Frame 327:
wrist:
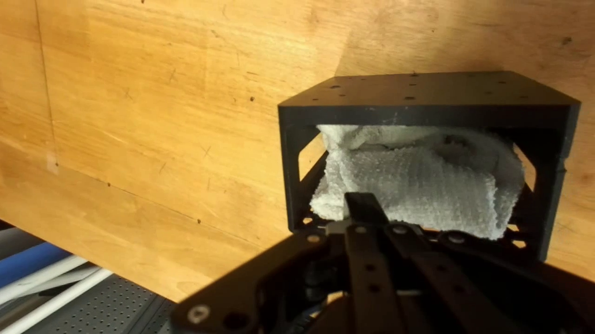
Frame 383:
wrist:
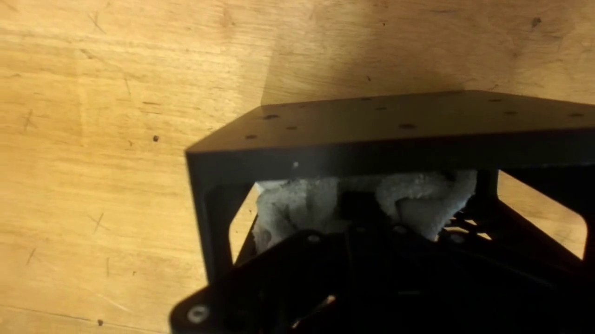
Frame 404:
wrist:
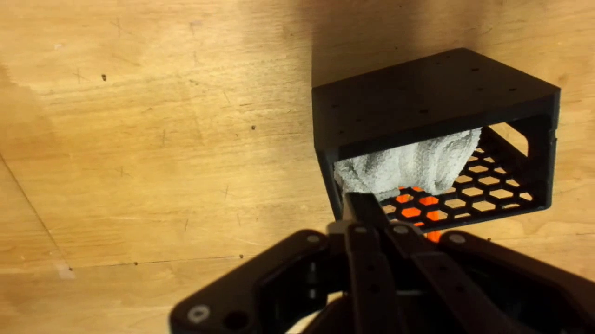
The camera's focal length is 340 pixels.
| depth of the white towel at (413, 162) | 24 cm. |
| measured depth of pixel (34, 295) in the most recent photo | 46 cm. |
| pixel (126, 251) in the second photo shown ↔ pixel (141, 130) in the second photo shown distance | 10 cm. |
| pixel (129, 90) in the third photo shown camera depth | 32 cm. |
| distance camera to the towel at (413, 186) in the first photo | 19 cm. |
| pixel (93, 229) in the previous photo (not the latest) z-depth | 26 cm. |
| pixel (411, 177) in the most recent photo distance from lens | 25 cm. |
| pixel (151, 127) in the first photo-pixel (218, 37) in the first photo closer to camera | Pixel (218, 37) in the first photo. |
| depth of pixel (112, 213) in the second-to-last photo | 26 cm. |
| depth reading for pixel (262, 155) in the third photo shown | 35 cm. |
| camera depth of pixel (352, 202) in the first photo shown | 16 cm. |
